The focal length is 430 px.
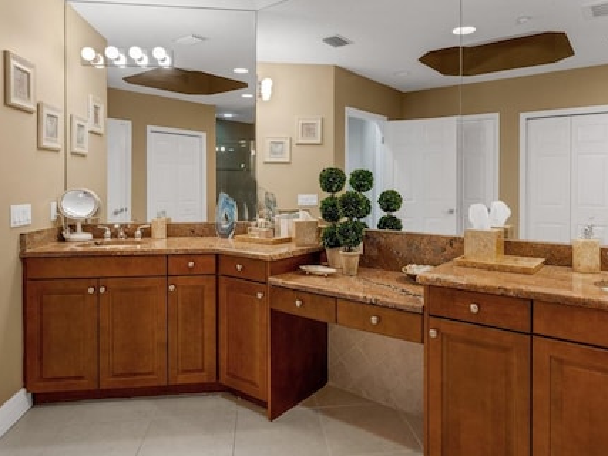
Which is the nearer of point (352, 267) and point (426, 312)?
point (426, 312)

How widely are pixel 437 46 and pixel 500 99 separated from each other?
1.57 ft

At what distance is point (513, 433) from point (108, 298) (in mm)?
2226

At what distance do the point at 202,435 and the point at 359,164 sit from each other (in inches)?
71.3

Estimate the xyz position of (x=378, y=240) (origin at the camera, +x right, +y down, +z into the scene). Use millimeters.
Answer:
(454, 68, 2607)

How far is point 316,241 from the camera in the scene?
2.77m

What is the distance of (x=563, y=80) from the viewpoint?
2.02 meters

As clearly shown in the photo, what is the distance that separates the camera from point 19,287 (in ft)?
8.38

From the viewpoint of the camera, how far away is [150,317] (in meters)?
2.68

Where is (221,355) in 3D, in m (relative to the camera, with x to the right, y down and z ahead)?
(-0.51, 0.78, 2.72)

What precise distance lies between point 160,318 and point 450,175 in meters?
1.93

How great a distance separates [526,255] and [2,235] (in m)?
2.74

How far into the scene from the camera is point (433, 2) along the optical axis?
7.77ft

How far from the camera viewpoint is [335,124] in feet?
9.41

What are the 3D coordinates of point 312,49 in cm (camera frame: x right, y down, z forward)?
(6, -125, 290)

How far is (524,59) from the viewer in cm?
213

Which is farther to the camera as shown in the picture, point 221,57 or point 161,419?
point 221,57

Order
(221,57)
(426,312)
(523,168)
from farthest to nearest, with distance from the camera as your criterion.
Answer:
(221,57) → (523,168) → (426,312)

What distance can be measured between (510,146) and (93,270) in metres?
2.48

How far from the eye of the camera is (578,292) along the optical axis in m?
1.47

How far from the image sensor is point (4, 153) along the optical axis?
2.34m

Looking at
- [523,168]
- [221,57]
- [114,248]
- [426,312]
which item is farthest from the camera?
[221,57]

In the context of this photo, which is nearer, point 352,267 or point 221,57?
point 352,267
